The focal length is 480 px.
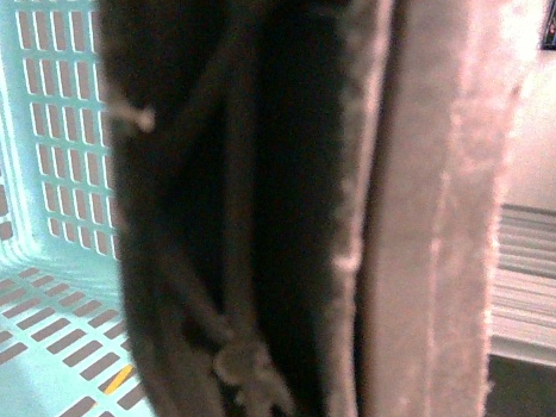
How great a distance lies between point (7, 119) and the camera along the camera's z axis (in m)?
0.298

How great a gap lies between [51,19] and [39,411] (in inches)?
8.66

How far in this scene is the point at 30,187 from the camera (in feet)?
1.052

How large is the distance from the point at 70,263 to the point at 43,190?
56 mm

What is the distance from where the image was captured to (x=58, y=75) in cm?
28.9

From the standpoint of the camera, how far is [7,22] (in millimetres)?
279

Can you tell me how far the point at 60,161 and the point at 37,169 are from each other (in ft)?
0.072

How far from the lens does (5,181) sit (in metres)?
0.308

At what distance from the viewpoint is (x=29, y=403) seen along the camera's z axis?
221 millimetres

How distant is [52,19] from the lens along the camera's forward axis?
27.6cm

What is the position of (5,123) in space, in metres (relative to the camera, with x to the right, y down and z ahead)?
(-0.178, -0.056, 0.298)

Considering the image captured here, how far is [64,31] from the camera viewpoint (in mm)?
277

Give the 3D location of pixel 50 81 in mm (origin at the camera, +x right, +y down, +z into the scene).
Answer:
(-144, -80, 292)

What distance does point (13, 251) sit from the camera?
12.64 inches

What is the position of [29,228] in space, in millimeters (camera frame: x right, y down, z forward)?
(-179, 14, 328)
